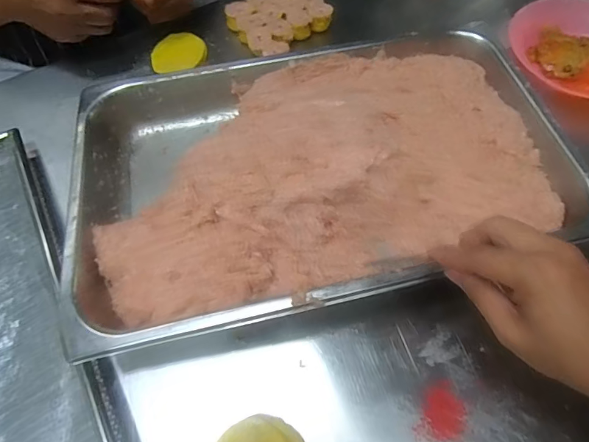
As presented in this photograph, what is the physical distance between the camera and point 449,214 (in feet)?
1.394

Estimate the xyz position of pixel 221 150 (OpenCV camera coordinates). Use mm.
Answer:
(-77, -77, 444)

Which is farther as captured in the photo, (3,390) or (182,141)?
(182,141)

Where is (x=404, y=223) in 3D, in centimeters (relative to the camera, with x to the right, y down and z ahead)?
(11.7, 0.1, 43.1)

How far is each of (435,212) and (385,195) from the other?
55 mm

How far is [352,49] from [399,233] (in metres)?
0.250

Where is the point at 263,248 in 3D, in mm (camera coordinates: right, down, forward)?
(-30, 26, 417)

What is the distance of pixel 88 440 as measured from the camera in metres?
0.374

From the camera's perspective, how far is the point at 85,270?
40.9cm

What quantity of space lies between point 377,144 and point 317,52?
0.172 m

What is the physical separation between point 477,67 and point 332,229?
298 mm

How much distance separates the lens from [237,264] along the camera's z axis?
1.324 feet

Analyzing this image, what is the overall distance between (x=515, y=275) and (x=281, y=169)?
0.792ft

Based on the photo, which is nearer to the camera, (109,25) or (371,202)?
(371,202)

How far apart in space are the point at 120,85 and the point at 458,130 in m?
0.403

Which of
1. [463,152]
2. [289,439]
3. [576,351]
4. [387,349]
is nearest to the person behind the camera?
[576,351]

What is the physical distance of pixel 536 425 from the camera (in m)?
0.369

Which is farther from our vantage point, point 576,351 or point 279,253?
point 279,253

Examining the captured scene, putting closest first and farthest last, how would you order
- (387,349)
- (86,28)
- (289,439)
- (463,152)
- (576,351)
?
(576,351) → (289,439) → (387,349) → (463,152) → (86,28)

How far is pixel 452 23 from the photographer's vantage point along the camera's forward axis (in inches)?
70.55

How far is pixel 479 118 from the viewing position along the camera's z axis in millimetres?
475

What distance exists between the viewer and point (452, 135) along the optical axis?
1.525 ft

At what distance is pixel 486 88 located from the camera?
19.86 inches
